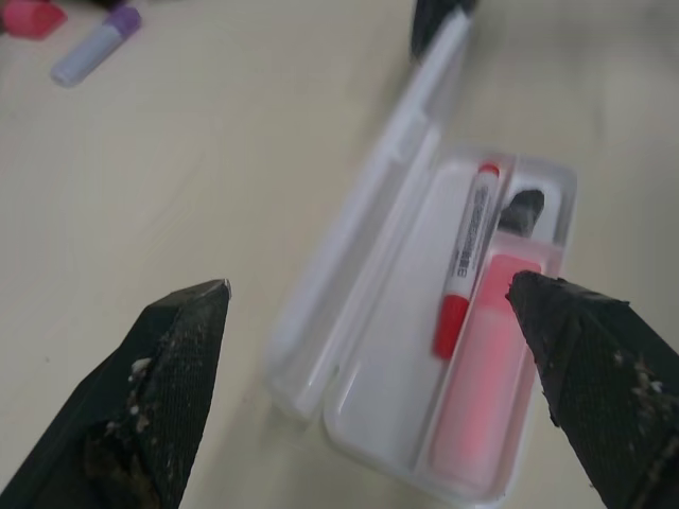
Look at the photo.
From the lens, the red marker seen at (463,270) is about 22.2 centimeters away.
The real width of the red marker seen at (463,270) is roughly 1.4 centimeters.
